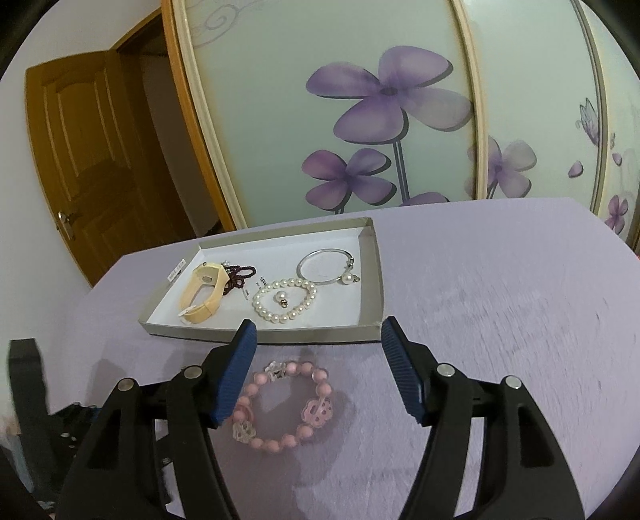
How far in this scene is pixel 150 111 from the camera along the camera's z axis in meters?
1.315

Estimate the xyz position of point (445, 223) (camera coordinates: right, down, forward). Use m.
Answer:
(0.188, -0.055, 0.333)

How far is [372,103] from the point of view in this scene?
570 mm

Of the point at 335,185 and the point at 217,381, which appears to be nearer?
the point at 217,381

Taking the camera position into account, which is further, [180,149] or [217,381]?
[180,149]

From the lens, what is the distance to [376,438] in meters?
0.134

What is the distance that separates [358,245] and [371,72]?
527mm

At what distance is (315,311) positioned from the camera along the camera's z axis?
24.9 centimetres

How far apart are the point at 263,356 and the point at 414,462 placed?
16.0 centimetres

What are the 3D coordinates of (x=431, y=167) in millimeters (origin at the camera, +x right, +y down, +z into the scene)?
(336, -280, 654)

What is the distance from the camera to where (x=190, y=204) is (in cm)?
196.3

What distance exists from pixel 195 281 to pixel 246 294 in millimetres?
75

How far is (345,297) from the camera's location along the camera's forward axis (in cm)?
25.7

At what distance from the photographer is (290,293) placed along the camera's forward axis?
0.920 feet

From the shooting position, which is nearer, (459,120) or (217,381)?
(217,381)

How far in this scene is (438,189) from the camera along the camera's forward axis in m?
0.691

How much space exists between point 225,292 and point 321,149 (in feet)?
1.737
